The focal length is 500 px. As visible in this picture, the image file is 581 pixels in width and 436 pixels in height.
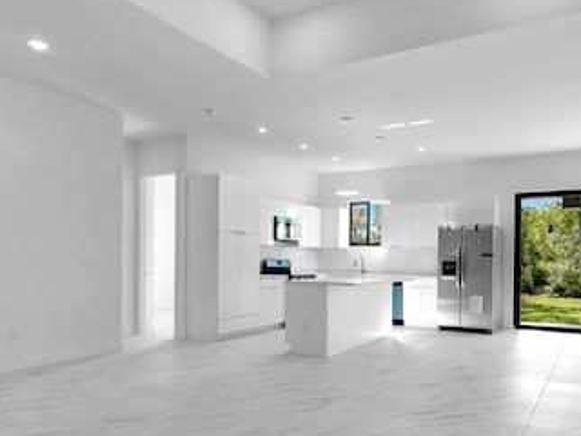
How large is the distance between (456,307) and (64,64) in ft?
19.9

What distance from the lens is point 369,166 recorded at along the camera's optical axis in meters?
9.04

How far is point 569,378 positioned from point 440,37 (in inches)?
128

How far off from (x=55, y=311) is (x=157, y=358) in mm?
1158

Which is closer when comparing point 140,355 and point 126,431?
point 126,431

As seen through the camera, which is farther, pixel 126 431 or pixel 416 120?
pixel 416 120

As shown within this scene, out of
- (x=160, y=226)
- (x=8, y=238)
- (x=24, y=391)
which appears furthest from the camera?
(x=160, y=226)

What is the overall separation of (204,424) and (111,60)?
126 inches

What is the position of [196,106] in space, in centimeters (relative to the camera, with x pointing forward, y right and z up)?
(589, -101, 123)

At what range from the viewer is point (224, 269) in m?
7.03

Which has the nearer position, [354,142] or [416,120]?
[416,120]

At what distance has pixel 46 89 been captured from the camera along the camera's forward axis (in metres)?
5.60

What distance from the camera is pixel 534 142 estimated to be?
22.3 feet

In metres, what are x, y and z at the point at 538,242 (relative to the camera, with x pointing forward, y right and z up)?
(8.77, 4.63, -0.46)

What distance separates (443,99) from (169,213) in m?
7.16

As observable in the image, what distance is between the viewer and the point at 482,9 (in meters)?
3.68

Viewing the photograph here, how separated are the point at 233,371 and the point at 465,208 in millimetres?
5150

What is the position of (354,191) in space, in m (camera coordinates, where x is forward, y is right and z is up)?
(9.35, 1.26, 0.47)

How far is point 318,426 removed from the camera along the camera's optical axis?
10.5ft

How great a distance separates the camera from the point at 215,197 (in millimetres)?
7068

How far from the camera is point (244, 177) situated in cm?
816

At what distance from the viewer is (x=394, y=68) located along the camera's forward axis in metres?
4.42

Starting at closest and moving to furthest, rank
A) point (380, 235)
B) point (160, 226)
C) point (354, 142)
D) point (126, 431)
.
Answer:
point (126, 431), point (354, 142), point (380, 235), point (160, 226)
